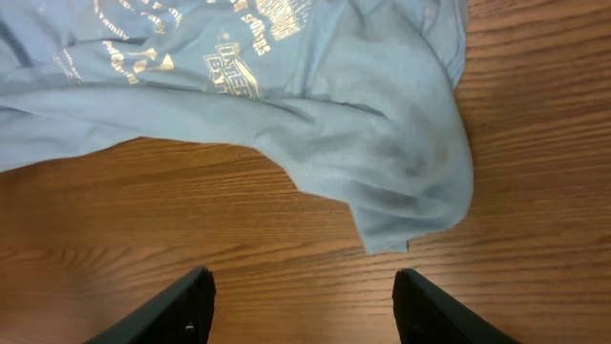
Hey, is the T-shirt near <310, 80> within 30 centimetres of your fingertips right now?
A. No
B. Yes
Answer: B.
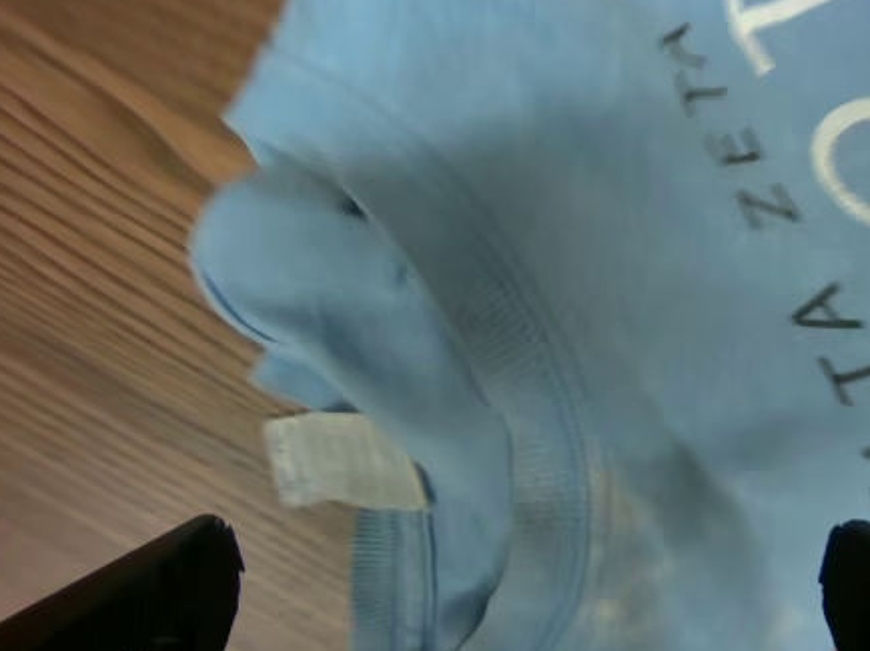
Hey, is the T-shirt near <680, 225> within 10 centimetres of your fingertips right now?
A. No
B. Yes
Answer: A.
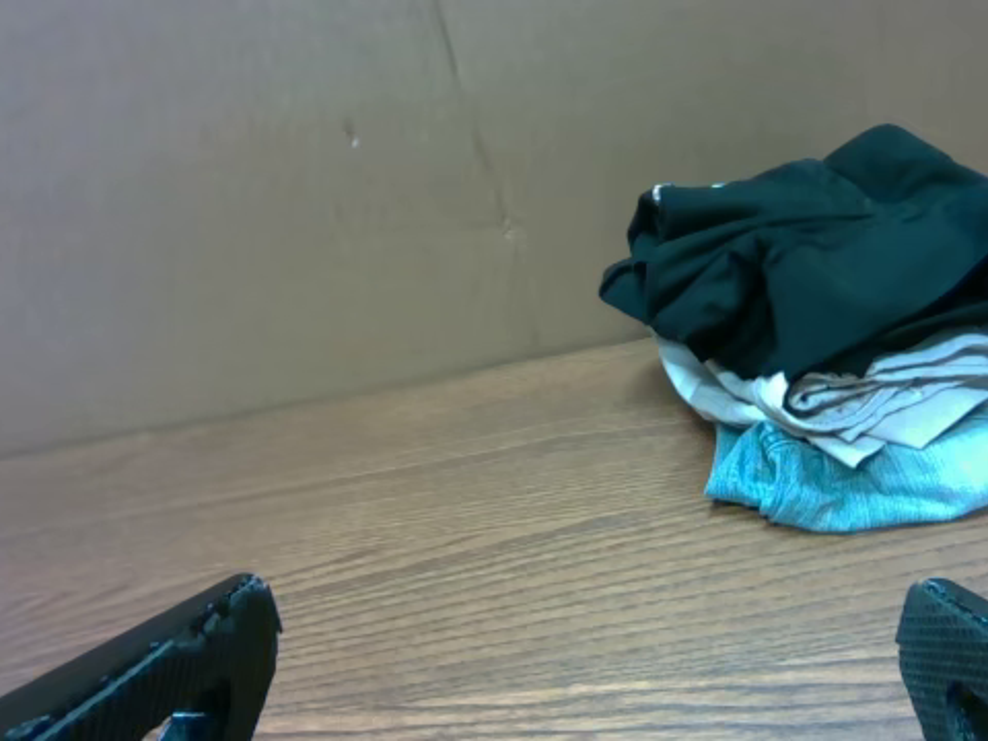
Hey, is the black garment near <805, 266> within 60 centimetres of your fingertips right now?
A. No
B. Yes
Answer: B.
